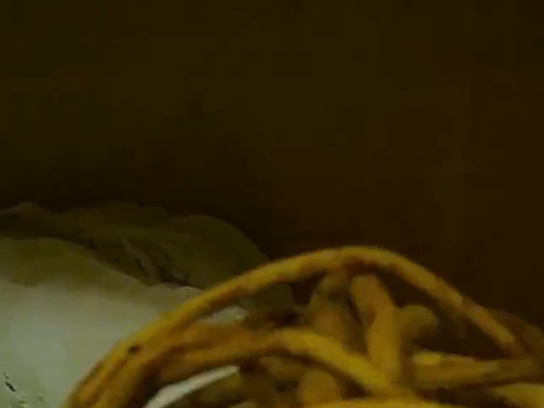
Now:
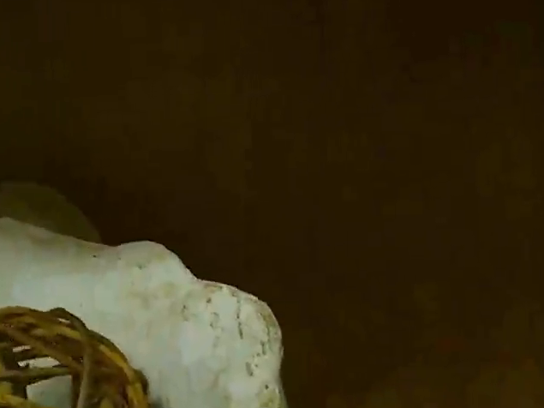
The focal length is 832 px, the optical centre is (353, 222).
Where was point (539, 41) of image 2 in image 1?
out of view
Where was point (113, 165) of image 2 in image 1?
[299, 193]
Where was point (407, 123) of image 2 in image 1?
out of view
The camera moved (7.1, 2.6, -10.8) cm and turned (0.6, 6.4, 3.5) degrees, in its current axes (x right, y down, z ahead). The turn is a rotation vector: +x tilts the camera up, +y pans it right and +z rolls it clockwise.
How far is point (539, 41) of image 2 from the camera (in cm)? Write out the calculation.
Match in image 1: out of view, so can't triangulate
Depth by eye ≈ 42.3 cm
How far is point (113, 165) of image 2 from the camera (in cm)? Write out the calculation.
Match in image 1: (299, 193)
Lens distortion: small
With the camera's turn undone = (299, 193) rotated by (-0.6, -6.4, -3.5) degrees = (203, 208)
Disparity in x = 203 - 113 = 90 px
Pixels from centre = 203 - 353 = -150 px
Depth = (focal length * move right - pixels from centre * move ahead) / disparity = (832 * 7.1 - (-150) * (-10.8)) / 90 = (5907.2 - 1620) / 90 = 4287.2 / 90 = 47.6 cm
